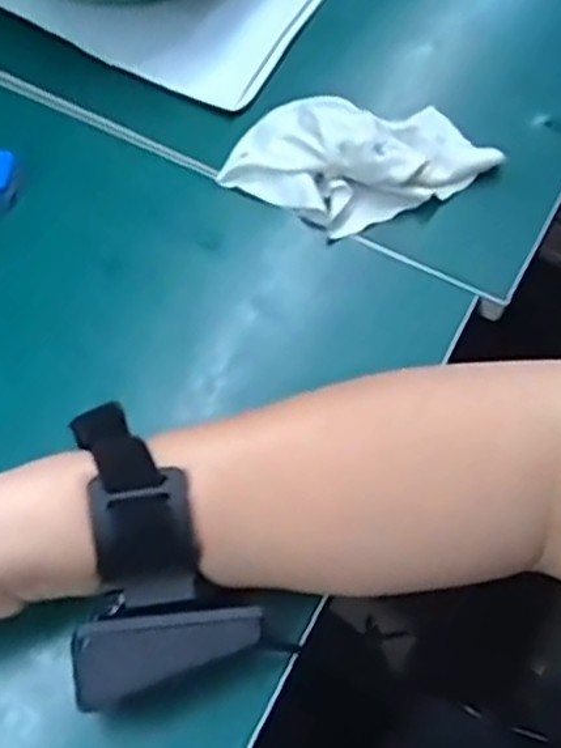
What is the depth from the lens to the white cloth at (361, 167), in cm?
44.1
